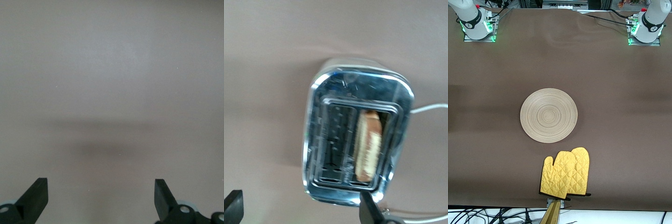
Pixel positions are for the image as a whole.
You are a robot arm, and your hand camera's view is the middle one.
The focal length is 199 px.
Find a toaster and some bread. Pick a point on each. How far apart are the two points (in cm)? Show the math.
Toaster: pixel (325, 102), depth: about 28.8 cm
Bread: pixel (368, 145), depth: about 27.2 cm
Difference across the image: about 8.5 cm
Depth difference = 28.8 - 27.2 = 1.6 cm
Distance = sqrt(difference across the image^2 + depth difference^2) = sqrt(8.5^2 + 1.6^2) = 8.6 cm
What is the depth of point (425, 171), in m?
0.527
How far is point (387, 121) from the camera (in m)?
0.297
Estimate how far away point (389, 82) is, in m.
0.270
